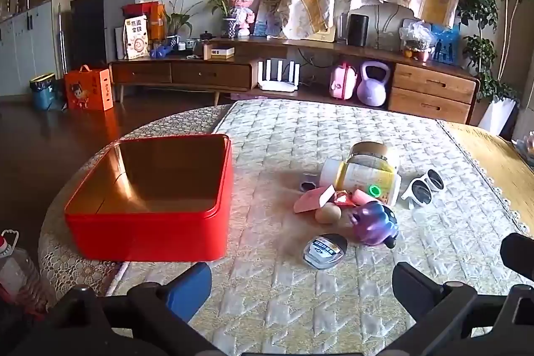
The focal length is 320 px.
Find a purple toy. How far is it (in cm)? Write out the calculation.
Position in the image: (373, 224)
Edges: (353, 232), (393, 213)
Apparent size = sqrt((393 - 353)**2 + (232 - 213)**2) = 44 px
Physical size ~ 5.0 cm
Depth = focal length * physical size / apparent size = 320 * 5.0 / 44 = 36.4 cm
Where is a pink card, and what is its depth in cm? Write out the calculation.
Position in the image: (312, 200)
Edges: (293, 206), (334, 193)
Apparent size = sqrt((334 - 293)**2 + (206 - 193)**2) = 43 px
Physical size ~ 5.4 cm
Depth = focal length * physical size / apparent size = 320 * 5.4 / 43 = 40.2 cm
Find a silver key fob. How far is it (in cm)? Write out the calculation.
Position in the image: (325, 251)
Edges: (313, 239), (337, 262)
Apparent size = sqrt((337 - 313)**2 + (262 - 239)**2) = 33 px
Physical size ~ 3.6 cm
Depth = focal length * physical size / apparent size = 320 * 3.6 / 33 = 34.9 cm
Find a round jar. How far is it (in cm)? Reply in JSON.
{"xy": [369, 151], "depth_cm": 42.0}
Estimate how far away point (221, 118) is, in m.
0.655
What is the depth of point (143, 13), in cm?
186.8
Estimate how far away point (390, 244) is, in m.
0.336
